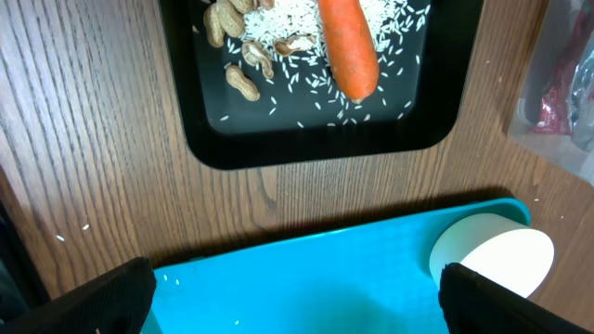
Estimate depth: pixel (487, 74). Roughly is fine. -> around 0.25 m
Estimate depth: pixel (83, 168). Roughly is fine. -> around 0.22 m
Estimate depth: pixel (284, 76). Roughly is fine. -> around 0.21 m
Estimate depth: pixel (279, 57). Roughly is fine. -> around 0.21 m
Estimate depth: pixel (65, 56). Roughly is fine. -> around 0.19 m
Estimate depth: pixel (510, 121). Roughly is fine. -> around 0.27 m
